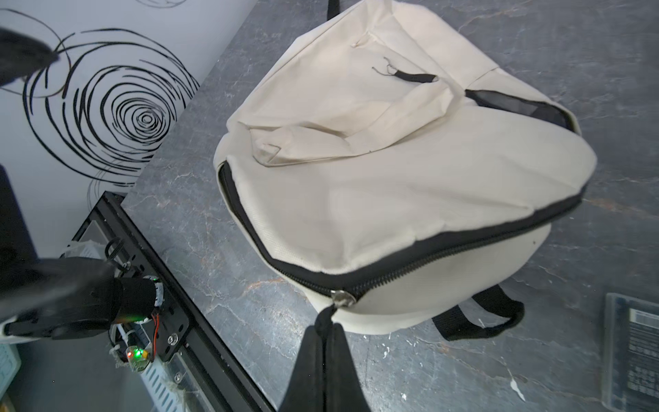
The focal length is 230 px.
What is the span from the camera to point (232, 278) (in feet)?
1.175

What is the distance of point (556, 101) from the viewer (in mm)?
273

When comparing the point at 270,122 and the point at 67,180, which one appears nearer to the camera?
the point at 270,122

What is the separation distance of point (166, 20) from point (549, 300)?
0.771 metres

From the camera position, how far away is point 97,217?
0.522 meters

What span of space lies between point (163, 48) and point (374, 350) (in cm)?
68.0

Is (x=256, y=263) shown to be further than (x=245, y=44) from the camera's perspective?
No

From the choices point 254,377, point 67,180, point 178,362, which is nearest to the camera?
point 254,377

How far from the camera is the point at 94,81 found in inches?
17.88

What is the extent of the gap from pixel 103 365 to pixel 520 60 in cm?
77.8

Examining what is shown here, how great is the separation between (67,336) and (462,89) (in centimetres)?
55.1

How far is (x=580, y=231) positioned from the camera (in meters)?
0.233

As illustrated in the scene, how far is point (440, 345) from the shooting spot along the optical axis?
24.5cm

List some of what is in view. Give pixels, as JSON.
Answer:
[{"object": "black strap", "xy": [454, 324]}]

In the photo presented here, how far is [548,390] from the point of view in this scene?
0.685ft

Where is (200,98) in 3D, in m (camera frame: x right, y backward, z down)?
(-0.276, -0.522, -0.226)

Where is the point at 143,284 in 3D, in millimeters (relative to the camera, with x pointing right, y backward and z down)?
(-285, -366, 117)

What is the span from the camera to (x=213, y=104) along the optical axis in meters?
0.499
